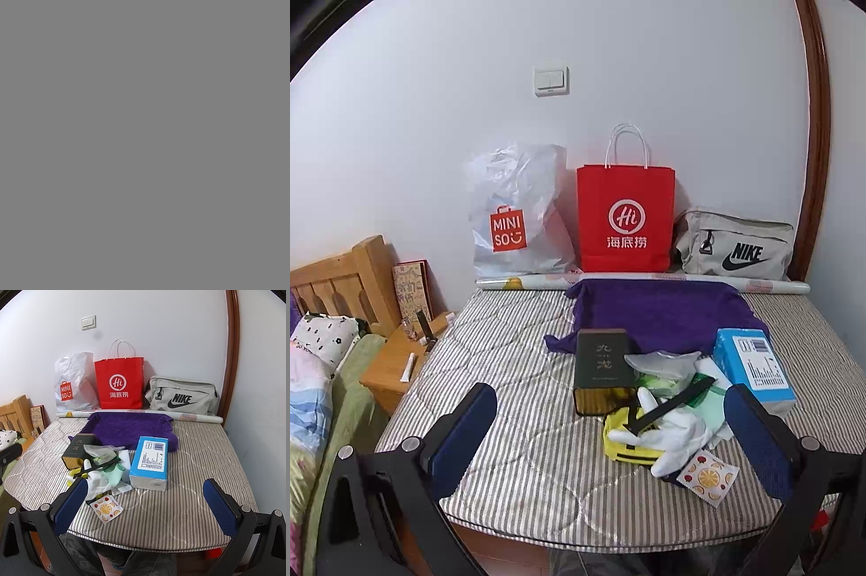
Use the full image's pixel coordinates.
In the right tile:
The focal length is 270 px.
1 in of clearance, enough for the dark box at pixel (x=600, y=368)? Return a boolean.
false
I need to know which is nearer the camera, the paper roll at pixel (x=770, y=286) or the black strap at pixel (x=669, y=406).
the black strap
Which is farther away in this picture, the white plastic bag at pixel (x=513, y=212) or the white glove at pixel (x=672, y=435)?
the white plastic bag
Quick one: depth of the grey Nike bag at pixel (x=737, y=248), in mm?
roughly 623 mm
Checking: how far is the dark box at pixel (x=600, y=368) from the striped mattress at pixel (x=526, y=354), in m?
roughly 0.171 m
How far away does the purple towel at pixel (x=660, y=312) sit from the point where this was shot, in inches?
roughly 21.9 in
